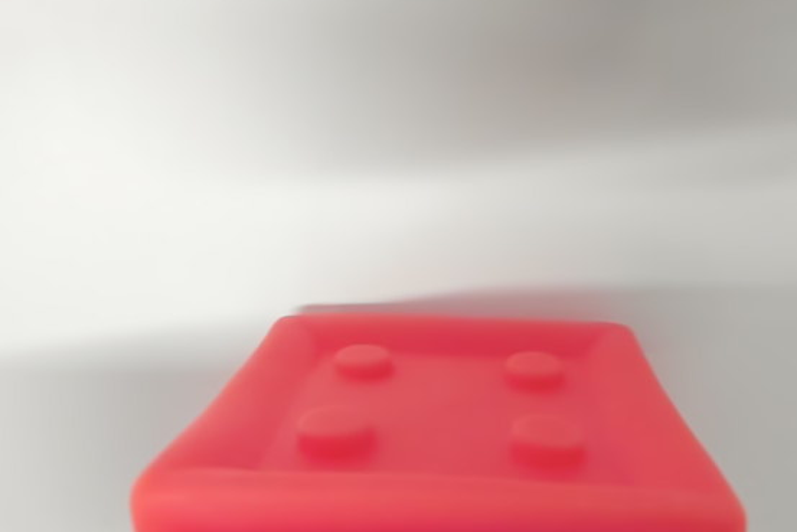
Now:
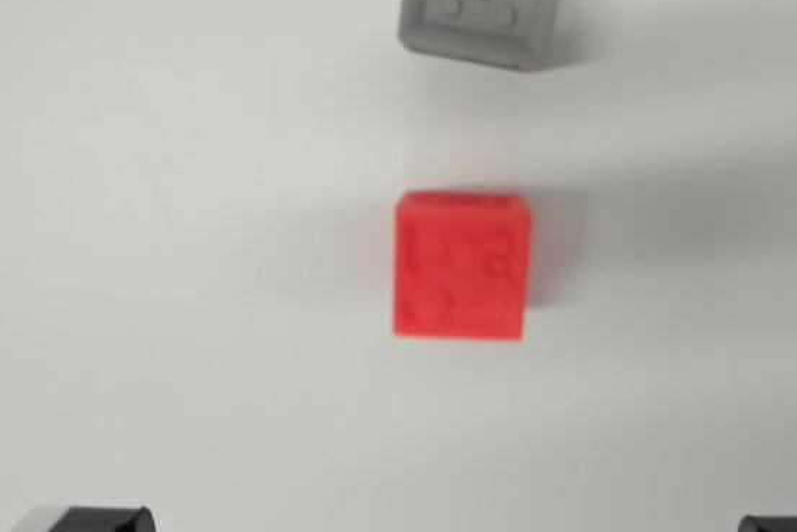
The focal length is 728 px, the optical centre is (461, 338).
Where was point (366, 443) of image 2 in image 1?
out of view
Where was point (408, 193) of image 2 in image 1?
[295, 329]
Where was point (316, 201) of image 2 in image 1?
[39, 340]
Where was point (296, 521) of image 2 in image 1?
out of view
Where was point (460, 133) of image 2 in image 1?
[449, 148]
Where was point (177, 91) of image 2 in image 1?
out of view
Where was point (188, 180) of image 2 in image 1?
out of view
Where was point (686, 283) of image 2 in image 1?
out of view
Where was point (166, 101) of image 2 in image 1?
out of view
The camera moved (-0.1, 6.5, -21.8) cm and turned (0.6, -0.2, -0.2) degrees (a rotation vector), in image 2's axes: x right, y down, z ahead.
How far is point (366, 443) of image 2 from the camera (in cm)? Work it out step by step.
Match in image 1: out of view, so can't triangulate
Depth by eye ≈ 37.4 cm
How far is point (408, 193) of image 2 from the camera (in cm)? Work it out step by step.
Match in image 1: (295, 329)
Lens distortion: small
Corrected for the turn = (295, 329) rotated by (-0.6, 0.2, 0.2) degrees = (298, 336)
Disparity in y = 336 - 193 = 143 px
Pixels from centre = 336 - 338 = -2 px
Depth = (focal length · move down - pixels from centre · move ahead) / disparity = (728 · 6.5 - (-2) · (-21.8)) / 143 = (4732 - 43.6) / 143 = 4688.4 / 143 = 32.8 cm
